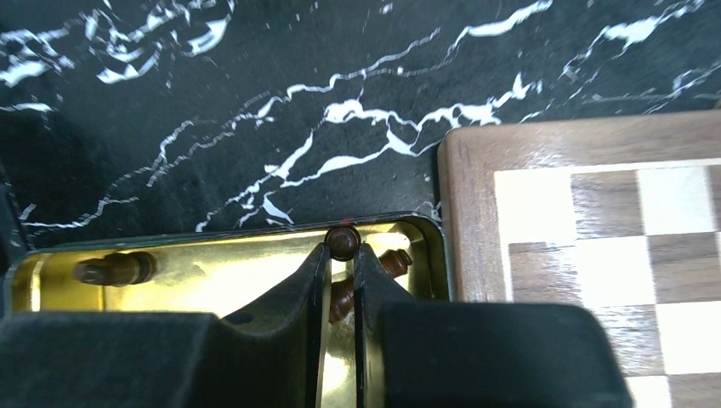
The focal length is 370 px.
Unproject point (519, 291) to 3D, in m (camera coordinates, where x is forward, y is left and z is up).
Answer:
(0.161, -0.069, -0.036)

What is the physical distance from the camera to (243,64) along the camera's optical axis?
20.3 cm

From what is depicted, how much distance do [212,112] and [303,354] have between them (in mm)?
166

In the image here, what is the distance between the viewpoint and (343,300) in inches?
6.98

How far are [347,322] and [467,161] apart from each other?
3.81 inches

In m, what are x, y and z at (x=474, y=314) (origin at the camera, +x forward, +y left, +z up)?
(0.034, -0.011, -0.010)

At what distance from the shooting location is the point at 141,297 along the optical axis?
188 millimetres

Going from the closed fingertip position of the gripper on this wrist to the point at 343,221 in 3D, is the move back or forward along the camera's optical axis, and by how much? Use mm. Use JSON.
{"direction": "forward", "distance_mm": 41}

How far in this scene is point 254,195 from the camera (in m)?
0.195

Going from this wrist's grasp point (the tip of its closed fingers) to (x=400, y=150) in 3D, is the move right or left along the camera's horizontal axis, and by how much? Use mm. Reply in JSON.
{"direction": "right", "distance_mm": 29}

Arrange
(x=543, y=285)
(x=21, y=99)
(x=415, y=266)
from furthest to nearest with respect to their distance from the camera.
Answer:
(x=21, y=99) > (x=415, y=266) > (x=543, y=285)

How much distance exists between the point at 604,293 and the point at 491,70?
0.123m

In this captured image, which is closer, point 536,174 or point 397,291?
point 397,291

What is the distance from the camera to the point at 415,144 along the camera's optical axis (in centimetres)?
19.5

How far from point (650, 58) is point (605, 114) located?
1.57 inches

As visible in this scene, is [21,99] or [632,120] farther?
[21,99]

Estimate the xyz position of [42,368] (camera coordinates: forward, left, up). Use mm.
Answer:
(31, 27, -14)

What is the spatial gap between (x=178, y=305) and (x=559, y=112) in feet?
0.727

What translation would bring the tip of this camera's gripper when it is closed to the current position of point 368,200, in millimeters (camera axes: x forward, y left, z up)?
(44, -12, 22)

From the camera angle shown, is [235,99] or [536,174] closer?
[536,174]

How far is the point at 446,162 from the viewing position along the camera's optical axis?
17.0cm

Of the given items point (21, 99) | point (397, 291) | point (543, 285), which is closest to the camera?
point (397, 291)

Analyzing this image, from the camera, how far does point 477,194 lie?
166 millimetres

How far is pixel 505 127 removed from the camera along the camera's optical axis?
169 mm

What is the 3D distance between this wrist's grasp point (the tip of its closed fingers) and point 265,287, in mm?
61

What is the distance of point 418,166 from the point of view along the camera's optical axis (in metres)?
0.194

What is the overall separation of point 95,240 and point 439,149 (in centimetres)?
18.6
